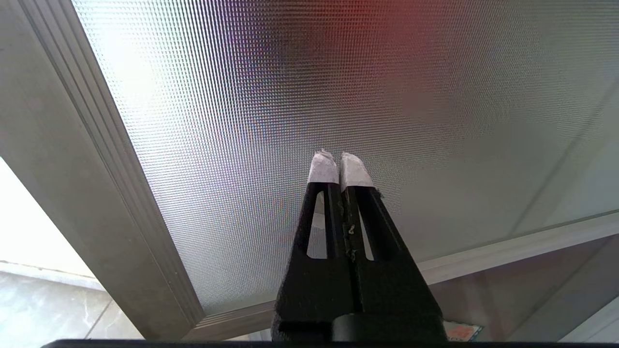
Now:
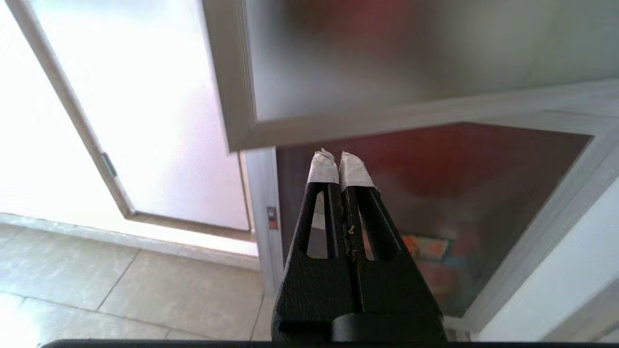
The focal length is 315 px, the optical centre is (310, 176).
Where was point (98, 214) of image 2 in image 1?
[65, 258]
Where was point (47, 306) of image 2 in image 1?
out of view
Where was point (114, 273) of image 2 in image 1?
[83, 325]
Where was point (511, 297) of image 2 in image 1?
out of view
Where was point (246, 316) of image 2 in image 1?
out of view
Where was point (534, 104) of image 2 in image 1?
out of view
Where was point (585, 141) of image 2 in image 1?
out of view
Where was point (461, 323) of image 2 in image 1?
out of view
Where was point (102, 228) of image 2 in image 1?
[71, 272]
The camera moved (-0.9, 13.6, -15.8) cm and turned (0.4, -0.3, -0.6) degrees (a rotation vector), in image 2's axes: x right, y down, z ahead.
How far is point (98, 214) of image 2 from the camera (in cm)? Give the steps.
In image 1: (65, 258)
Lens distortion: small
With the camera's turn undone = (65, 258) rotated by (-0.4, 0.3, 0.6) degrees = (66, 257)
Shift in y = 257 - 214 = 43 px
Pixels from centre = 257 - 176 = 81 px
Depth = (focal length × move down - pixels from centre × move ahead) / shift = (315 × 13.6 - 81 × (-15.8)) / 43 = (4284 - (-1279.8)) / 43 = 5563.8 / 43 = 129.4 cm
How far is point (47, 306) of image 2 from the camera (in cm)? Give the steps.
In image 1: out of view, so can't triangulate
Depth ≈ 117.2 cm
